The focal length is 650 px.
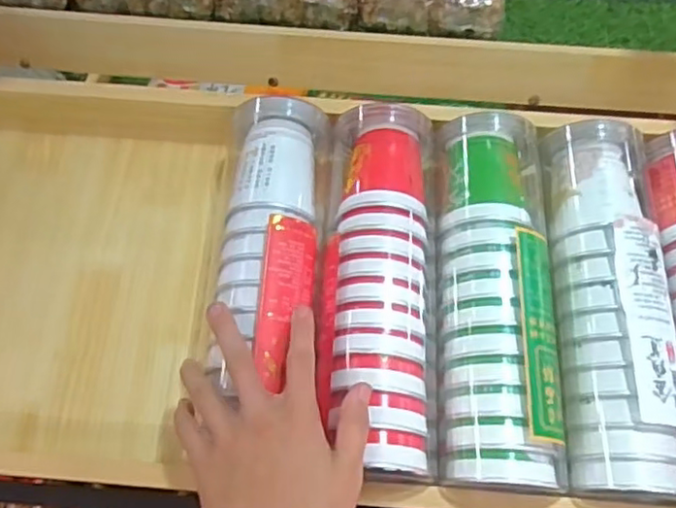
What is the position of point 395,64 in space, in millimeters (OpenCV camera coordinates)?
(57, -188, 639)

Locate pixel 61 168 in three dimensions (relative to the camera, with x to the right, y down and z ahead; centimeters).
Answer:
(-25.7, -7.9, 59.7)

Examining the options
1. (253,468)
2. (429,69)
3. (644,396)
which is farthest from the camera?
(429,69)

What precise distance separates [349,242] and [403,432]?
14.2cm

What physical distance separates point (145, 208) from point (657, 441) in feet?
1.44

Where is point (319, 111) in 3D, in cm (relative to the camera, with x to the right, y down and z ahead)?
(-1.6, -12.1, 54.5)

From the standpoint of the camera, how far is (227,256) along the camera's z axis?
501 mm

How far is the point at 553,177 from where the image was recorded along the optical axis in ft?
1.83

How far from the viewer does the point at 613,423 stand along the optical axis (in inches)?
18.01

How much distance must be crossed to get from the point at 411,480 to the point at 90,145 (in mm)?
414

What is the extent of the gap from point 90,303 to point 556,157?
416 millimetres

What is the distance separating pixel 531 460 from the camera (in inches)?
17.63

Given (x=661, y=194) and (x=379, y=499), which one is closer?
(x=379, y=499)

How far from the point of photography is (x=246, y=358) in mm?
432

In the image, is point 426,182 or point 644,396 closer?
point 644,396

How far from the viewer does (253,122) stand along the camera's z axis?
55.0 cm

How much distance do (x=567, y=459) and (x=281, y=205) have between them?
0.889ft

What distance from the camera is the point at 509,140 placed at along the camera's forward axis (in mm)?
543

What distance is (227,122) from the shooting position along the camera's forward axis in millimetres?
557

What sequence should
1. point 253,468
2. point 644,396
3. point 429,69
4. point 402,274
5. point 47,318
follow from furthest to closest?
point 429,69 → point 47,318 → point 402,274 → point 644,396 → point 253,468

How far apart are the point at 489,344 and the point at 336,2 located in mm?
439

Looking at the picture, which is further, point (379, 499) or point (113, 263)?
point (113, 263)

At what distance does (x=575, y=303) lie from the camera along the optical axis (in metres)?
0.49
